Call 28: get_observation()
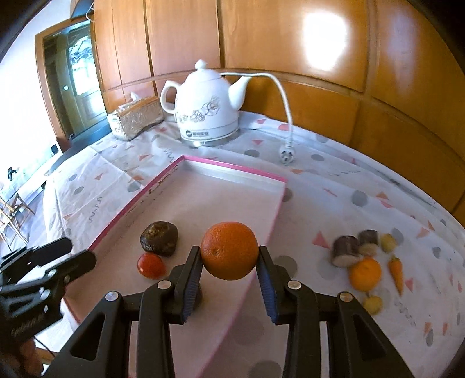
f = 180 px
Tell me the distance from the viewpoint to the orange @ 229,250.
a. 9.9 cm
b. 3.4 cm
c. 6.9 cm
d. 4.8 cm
a.
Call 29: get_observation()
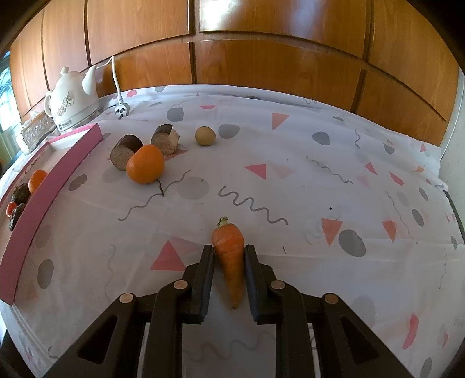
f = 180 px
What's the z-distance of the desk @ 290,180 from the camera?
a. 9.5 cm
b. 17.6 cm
b.
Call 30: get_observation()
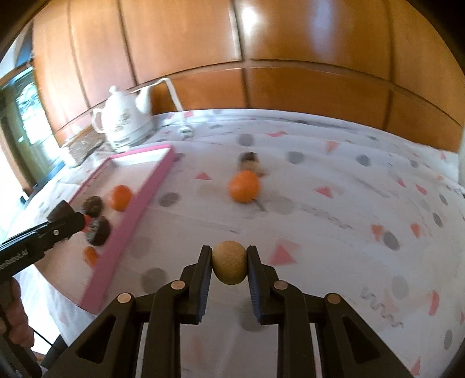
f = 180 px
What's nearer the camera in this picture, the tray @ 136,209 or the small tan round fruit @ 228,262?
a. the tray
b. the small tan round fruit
b.
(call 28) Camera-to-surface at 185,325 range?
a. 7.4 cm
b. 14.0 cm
b.
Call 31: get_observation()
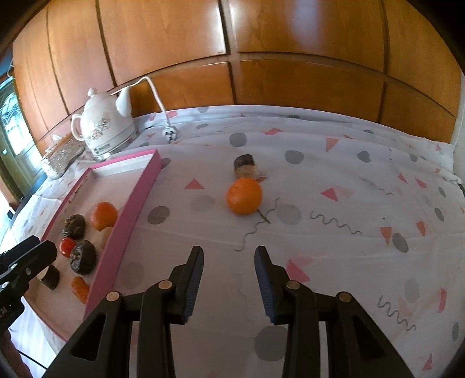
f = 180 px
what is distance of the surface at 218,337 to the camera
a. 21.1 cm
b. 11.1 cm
b.
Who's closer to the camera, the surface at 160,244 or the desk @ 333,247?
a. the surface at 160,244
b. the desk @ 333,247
b.
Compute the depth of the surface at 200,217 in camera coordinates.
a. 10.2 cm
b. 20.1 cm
b.
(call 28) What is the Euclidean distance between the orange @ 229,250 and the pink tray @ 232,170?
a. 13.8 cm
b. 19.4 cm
b.
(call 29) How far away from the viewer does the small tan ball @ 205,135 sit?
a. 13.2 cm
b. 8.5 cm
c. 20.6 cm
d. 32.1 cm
c.
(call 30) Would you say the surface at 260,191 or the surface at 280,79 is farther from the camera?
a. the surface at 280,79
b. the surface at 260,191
a.
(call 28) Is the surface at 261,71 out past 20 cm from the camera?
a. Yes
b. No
a.
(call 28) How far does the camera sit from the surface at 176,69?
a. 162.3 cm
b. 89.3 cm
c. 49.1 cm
c.
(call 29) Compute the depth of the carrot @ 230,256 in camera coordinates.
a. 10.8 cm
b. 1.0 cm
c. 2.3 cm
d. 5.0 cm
a.
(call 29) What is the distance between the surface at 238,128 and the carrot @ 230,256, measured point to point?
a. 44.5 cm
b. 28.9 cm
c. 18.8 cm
c.
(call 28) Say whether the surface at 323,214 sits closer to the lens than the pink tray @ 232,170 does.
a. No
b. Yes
b.
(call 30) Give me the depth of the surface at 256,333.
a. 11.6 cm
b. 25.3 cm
a.
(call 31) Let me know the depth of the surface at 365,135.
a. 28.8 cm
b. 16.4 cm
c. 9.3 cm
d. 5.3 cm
a.
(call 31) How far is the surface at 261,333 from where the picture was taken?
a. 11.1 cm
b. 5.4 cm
a.
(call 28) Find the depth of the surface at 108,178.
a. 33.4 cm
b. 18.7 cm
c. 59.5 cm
a.
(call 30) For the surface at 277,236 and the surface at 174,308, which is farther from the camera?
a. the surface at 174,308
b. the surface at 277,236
b.
